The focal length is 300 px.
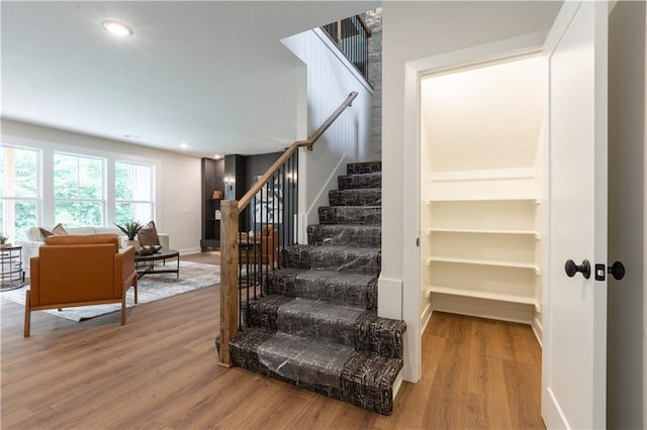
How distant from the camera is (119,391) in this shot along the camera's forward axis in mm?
1853

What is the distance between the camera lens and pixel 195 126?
5.25m

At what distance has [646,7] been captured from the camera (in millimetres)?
1038

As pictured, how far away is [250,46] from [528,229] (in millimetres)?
3172

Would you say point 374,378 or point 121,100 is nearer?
point 374,378

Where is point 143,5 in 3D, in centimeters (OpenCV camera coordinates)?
(-123, -143, 206)

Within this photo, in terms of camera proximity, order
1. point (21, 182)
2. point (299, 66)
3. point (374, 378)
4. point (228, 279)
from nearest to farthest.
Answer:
point (374, 378)
point (228, 279)
point (299, 66)
point (21, 182)

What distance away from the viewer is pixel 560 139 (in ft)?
4.51

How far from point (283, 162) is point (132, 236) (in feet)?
11.7

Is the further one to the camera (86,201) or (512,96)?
(86,201)

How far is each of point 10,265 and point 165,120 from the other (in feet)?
10.4

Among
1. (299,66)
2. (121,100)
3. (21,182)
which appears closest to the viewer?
(299,66)

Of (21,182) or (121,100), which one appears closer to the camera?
(121,100)

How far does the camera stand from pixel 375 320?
6.50ft

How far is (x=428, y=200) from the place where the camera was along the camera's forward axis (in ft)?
10.2

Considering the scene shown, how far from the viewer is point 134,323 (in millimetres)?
2955

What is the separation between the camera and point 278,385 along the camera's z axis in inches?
75.8

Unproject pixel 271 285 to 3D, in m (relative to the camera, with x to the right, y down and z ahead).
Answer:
(-0.45, 0.60, 2.59)

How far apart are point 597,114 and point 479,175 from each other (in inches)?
92.8

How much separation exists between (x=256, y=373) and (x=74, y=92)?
393 centimetres

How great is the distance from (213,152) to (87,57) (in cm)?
489

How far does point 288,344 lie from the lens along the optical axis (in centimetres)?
206

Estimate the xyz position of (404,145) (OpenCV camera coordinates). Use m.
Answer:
(0.53, -0.45, 1.96)
